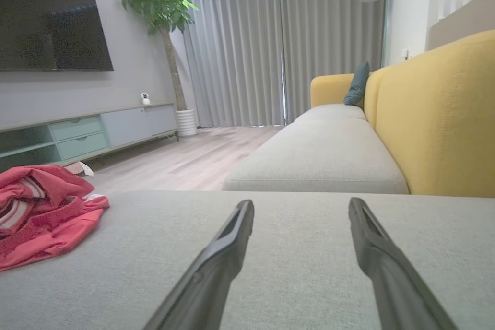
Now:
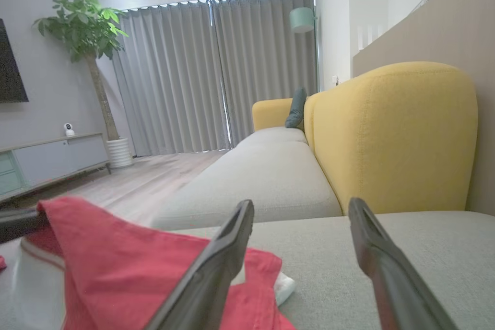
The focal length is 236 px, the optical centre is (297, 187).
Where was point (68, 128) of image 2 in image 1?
[144, 97]
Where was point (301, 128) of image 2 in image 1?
[360, 105]
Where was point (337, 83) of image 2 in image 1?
[407, 57]
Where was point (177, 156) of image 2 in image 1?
[236, 129]
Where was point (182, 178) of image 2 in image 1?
[240, 150]
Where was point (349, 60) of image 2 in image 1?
[425, 31]
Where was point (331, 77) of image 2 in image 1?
[400, 50]
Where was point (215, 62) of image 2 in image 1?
[276, 35]
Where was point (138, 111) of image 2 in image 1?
[203, 84]
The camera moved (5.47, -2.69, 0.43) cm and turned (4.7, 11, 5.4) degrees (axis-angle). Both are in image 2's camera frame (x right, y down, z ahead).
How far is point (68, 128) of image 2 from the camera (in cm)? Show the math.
In image 1: (144, 97)
Lens distortion: too large to triangulate
Estimated depth: about 256.2 cm
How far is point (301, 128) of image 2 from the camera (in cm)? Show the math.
In image 1: (360, 105)
Lens distortion: small
Corrected for the turn = (360, 105) rotated by (-4.7, -11, -5.4) degrees = (306, 125)
Disparity in x = 306 - 301 = 5 px, too small to triangulate
Estimated depth: about 251.1 cm
